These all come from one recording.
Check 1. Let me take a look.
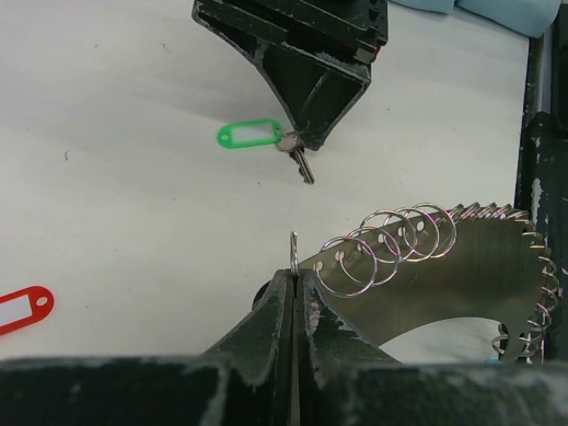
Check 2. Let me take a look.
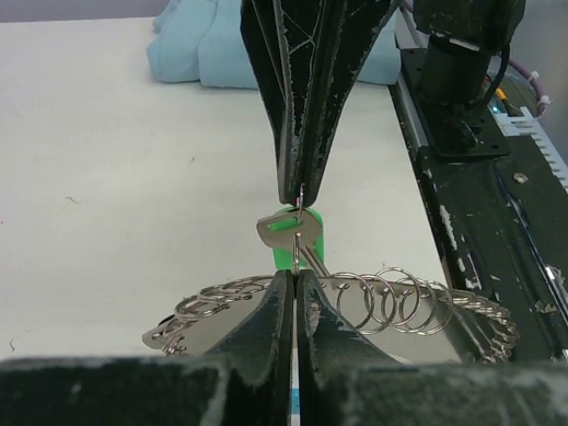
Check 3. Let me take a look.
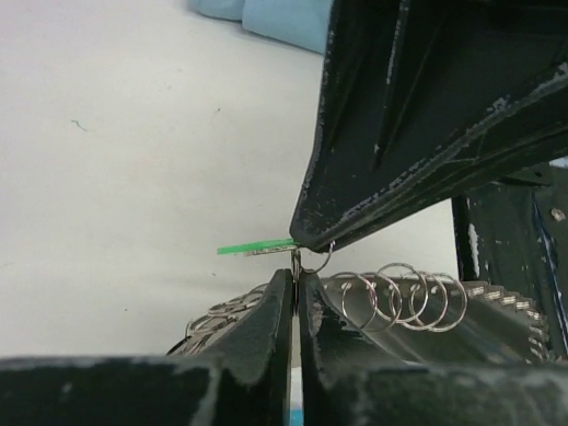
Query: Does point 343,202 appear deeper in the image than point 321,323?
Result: yep
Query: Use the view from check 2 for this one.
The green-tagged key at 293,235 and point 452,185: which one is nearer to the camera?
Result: Looks like the green-tagged key at 293,235.
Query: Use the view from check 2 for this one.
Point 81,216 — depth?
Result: Depth: 37.0 cm.
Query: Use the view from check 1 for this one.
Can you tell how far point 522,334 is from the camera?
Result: Looks like 20.7 cm.
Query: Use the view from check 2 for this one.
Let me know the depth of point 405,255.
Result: I'd estimate 32.7 cm.
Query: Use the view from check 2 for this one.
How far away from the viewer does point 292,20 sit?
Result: It's roughly 12.2 cm from the lens.
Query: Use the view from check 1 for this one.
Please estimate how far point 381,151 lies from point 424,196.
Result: Straight line: 4.8 cm.
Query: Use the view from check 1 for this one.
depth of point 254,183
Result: Maybe 29.6 cm.
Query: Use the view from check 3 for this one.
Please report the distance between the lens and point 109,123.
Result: 35.0 cm or so.
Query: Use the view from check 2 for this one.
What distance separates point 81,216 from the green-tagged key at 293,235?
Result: Approximately 27.3 cm.
